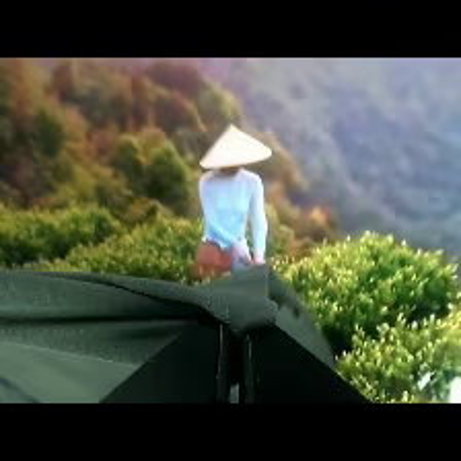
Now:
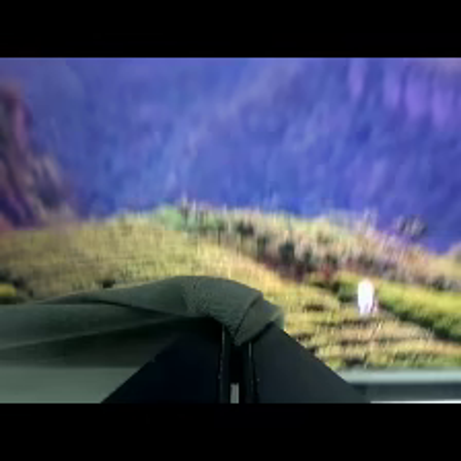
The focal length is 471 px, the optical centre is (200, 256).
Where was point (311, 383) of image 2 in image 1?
on the gripper
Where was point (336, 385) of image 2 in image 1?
on the gripper
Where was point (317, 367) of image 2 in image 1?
on the gripper
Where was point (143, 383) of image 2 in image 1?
on the gripper
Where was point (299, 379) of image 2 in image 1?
on the gripper
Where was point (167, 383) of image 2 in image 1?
on the gripper
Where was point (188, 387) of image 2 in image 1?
on the gripper
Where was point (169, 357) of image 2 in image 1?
on the gripper
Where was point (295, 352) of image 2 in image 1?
on the gripper
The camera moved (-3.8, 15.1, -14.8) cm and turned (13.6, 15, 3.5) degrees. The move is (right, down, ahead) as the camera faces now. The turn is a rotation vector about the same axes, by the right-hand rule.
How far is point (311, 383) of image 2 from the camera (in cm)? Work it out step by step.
In image 1: it moves with the camera, so can't triangulate
Estimated depth: about 11.0 cm
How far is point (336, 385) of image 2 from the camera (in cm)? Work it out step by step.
In image 1: it moves with the camera, so can't triangulate
Estimated depth: about 10.9 cm
